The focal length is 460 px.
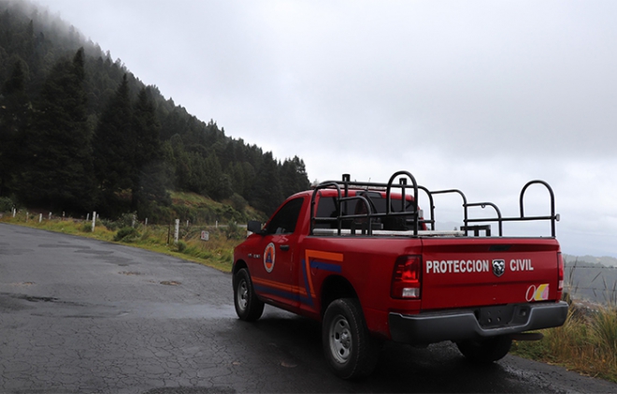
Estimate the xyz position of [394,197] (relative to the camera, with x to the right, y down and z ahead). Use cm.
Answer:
(118, 1, 632)

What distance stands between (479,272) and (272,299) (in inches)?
113

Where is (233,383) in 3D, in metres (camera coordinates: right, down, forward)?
(-0.68, 1.68, 4.20)

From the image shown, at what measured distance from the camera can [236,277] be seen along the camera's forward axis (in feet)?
23.6

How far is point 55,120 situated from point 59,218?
1866 centimetres

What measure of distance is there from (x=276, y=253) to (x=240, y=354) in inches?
53.2

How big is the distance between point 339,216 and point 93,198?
55748 millimetres

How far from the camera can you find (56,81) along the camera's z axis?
56375 mm

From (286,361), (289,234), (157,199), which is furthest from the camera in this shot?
(157,199)

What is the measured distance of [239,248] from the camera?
716 centimetres

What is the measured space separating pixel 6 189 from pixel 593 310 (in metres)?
66.4

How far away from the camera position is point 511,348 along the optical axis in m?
5.68

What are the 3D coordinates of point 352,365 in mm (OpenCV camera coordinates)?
(400, 1515, 4176)

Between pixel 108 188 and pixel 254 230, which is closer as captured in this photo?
pixel 254 230

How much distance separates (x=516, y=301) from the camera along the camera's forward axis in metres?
4.24

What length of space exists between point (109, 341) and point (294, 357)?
7.30 ft

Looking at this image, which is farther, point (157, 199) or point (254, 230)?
point (157, 199)

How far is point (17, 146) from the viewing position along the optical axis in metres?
58.9

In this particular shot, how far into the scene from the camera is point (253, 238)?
6.87m

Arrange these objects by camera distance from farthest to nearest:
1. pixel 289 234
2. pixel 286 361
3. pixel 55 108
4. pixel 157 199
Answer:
pixel 157 199 → pixel 55 108 → pixel 289 234 → pixel 286 361

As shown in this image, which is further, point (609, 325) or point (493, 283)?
point (609, 325)

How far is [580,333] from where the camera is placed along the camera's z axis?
570 cm

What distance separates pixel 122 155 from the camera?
60844 millimetres
